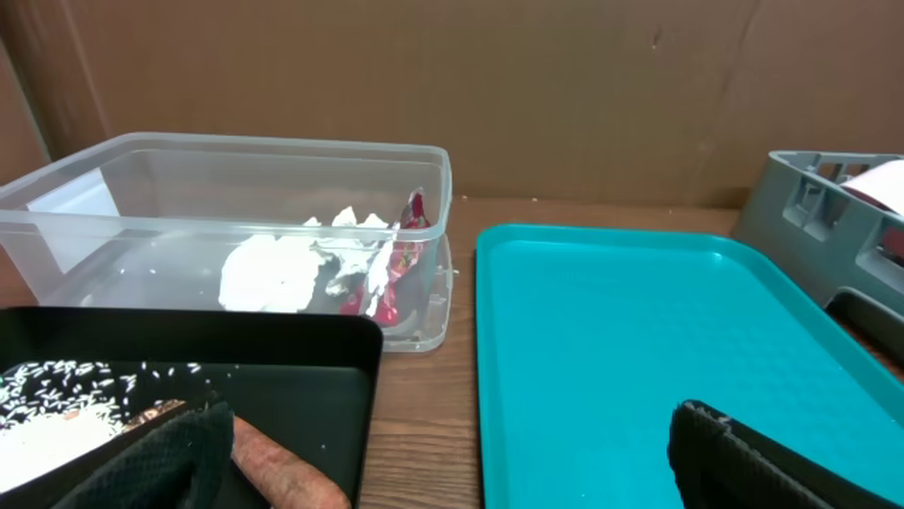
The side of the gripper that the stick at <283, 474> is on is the left.
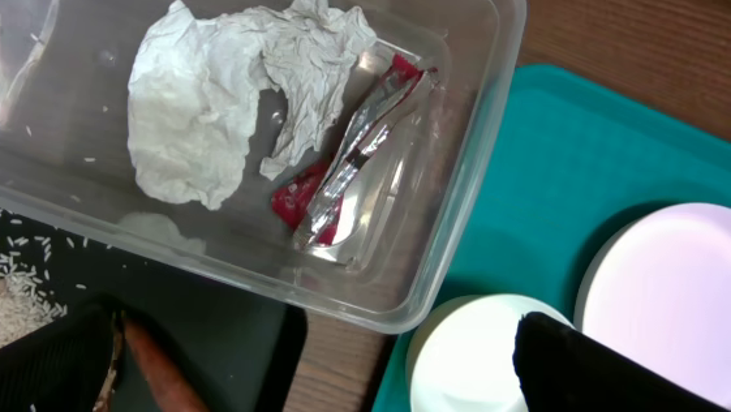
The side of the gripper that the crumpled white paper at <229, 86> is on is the left.
